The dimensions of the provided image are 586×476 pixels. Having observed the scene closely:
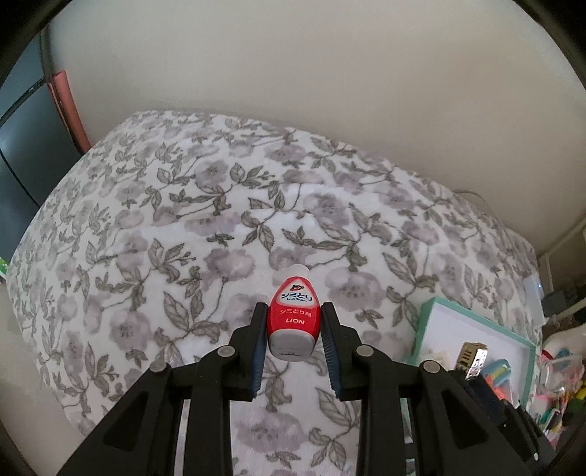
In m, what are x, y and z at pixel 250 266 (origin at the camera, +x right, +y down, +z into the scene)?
(-0.052, 0.019, 0.279)

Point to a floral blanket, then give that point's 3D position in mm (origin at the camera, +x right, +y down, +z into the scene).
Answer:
(183, 227), at (-150, -33, 285)

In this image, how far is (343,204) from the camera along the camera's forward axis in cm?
32.7

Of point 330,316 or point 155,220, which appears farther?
point 155,220

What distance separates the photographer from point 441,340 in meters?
0.235

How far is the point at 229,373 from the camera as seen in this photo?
0.071 meters

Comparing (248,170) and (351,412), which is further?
(248,170)

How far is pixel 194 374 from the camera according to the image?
70 mm

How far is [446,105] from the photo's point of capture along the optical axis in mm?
276

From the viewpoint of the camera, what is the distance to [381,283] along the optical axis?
27.6 cm

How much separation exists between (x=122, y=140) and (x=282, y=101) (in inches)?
17.73

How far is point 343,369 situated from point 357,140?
45.9 cm

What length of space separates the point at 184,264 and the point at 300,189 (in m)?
0.202

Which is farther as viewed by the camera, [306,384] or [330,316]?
[306,384]

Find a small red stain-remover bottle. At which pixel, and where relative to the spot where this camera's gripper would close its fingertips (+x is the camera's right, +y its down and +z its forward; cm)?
(293, 315), offset (0.1, -0.5, -2.7)

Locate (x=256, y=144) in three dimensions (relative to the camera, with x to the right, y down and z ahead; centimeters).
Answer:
(-7.0, -21.1, 40.2)

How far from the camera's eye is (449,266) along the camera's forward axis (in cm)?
28.8

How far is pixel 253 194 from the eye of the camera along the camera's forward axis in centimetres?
33.4

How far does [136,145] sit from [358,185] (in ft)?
1.710
